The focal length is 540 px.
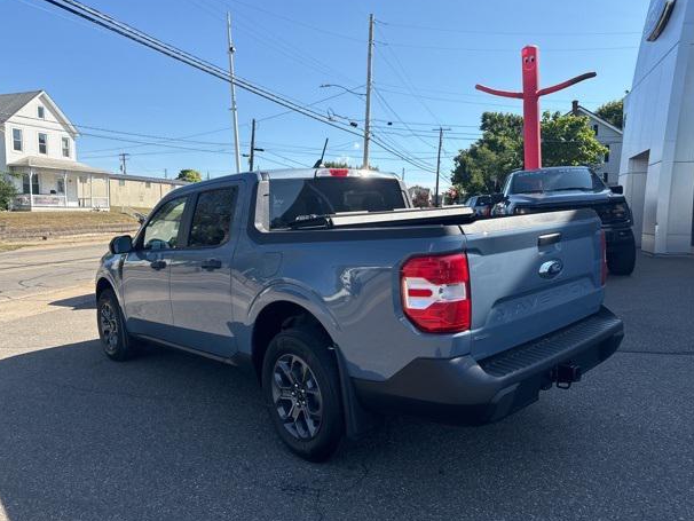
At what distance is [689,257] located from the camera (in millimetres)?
13474

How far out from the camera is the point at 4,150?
36463 millimetres

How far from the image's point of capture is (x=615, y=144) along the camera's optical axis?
5144cm

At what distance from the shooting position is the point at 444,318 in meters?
2.60

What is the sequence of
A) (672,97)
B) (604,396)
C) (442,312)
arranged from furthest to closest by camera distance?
(672,97), (604,396), (442,312)

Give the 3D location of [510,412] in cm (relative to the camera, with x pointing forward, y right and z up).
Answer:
(274, 83, -78)

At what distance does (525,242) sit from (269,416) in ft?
7.07

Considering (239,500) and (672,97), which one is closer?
(239,500)

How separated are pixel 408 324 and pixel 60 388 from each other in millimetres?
3661

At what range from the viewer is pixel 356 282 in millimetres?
2842

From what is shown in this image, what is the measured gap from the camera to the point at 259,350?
147 inches

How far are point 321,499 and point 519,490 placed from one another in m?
1.07

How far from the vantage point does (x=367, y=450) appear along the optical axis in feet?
11.3

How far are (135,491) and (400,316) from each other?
1.82m

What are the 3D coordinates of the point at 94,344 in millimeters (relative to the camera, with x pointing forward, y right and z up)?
(6389, -3005, -995)

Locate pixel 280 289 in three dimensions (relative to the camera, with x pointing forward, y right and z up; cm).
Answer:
(331, -41, -18)

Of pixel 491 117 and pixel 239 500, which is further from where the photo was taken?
pixel 491 117

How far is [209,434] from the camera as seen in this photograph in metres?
3.77

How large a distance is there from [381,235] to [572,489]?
171cm

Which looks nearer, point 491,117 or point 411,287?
point 411,287

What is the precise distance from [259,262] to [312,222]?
18.2 inches

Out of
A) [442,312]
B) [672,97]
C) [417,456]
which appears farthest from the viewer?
[672,97]

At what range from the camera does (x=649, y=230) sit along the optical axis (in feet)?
49.0
